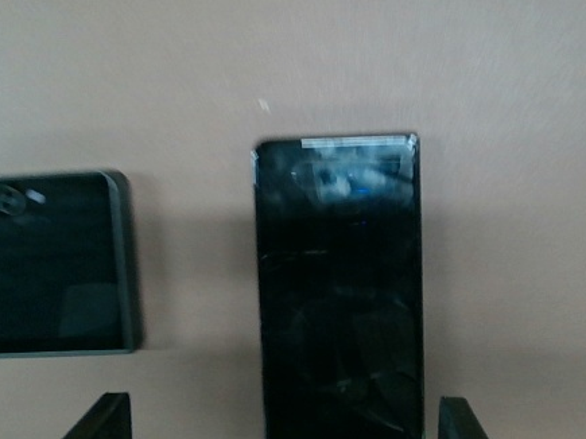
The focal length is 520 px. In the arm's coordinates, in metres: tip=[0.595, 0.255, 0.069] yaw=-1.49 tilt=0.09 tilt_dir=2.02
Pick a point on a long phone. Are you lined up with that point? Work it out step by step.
Long phone: pixel (338, 313)
Where the gripper would land: (308, 337)
Gap right in the image ≈ 0.014 m
Gap up in the image ≈ 0.011 m
Image right, in the arm's axes = (cos(yaw), sin(yaw)) = (cos(-1.49), sin(-1.49)) = (0.081, -0.997)
Image up, in the arm's axes = (-sin(yaw), cos(yaw)) = (0.997, 0.081)
Move = gap right × image right + gap up × image up = 0.014 × (0.081, -0.997) + 0.011 × (0.997, 0.081) = (0.012, -0.013) m
Target = tip + move = (0.595, 0.255) + (0.012, -0.013) = (0.607, 0.242) m
Length of the move = √(0.012² + (-0.013)²) = 0.018 m
Lined up (within 0.02 m)? 0.018 < 0.02, so yes
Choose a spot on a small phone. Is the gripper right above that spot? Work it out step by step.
Small phone: pixel (53, 265)
Where the gripper would land: (308, 337)
Gap right in the image ≈ -0.115 m
Gap up in the image ≈ 0.031 m
Image right, in the arm's axes = (cos(yaw), sin(yaw)) = (cos(-1.49), sin(-1.49)) = (0.081, -0.997)
Image up, in the arm's axes = (-sin(yaw), cos(yaw)) = (0.997, 0.081)
Move = gap right × image right + gap up × image up = -0.115 × (0.081, -0.997) + 0.031 × (0.997, 0.081) = (0.022, 0.117) m
Target = tip + move = (0.595, 0.255) + (0.022, 0.117) = (0.617, 0.372) m
Length of the move = √(0.022² + 0.117²) = 0.119 m
Lined up (within 0.02 m)? 0.119 ≥ 0.02, so no
